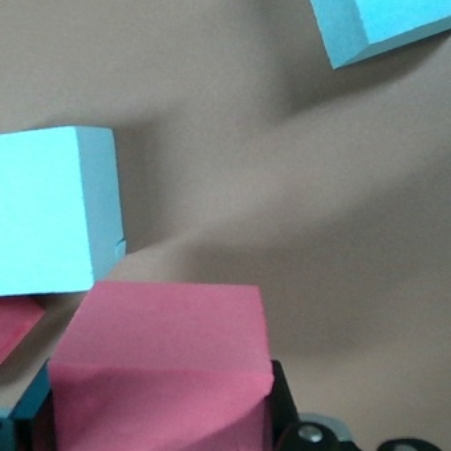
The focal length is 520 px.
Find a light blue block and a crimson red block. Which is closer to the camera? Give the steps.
Light blue block: at (20, 215), depth ~ 18.4 cm
Crimson red block: at (158, 386), depth ~ 13.4 cm
Depths: 13.4 < 18.4
Closer: crimson red block
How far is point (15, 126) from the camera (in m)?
0.242
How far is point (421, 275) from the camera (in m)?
0.240
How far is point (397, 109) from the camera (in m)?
0.232
